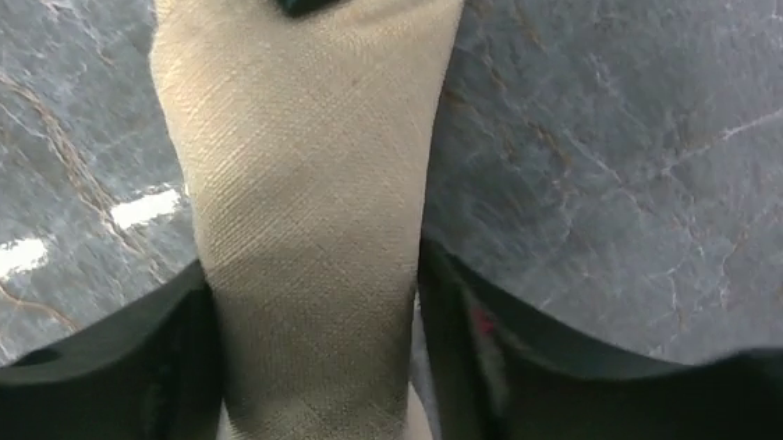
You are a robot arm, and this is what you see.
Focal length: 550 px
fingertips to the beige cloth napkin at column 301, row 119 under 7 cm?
yep
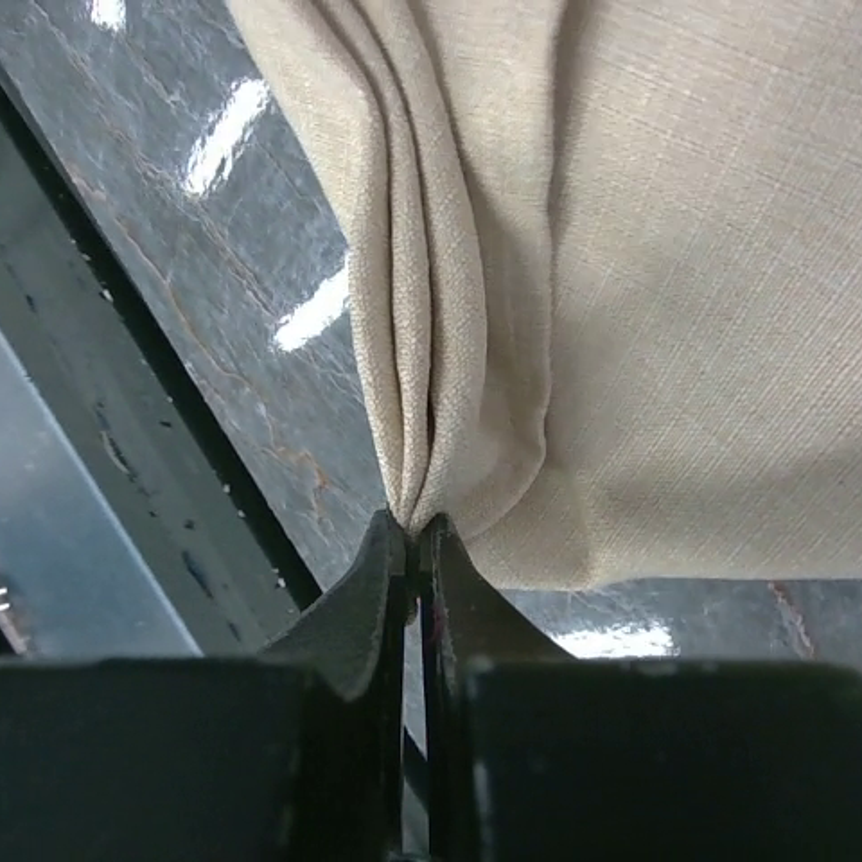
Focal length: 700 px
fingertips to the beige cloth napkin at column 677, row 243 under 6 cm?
nope
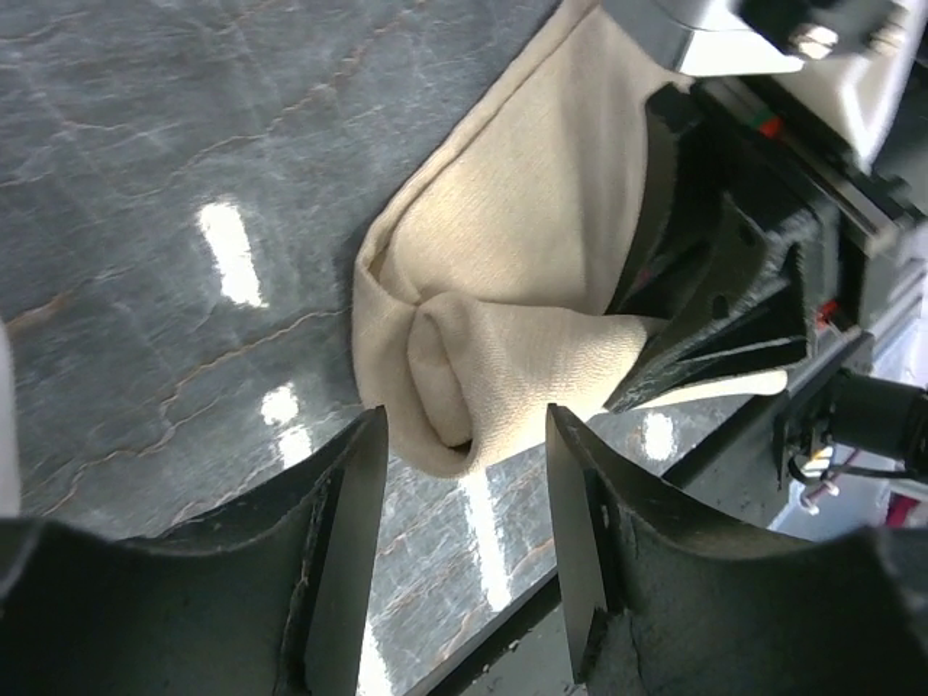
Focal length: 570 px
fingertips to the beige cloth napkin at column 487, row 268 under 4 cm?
nope
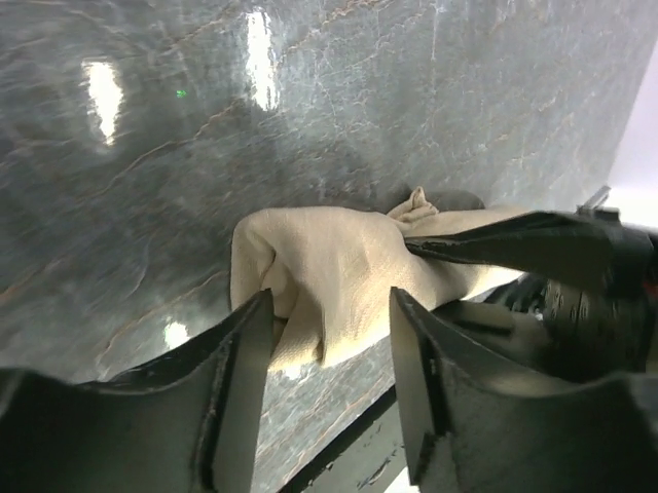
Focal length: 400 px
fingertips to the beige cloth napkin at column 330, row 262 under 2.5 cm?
yep
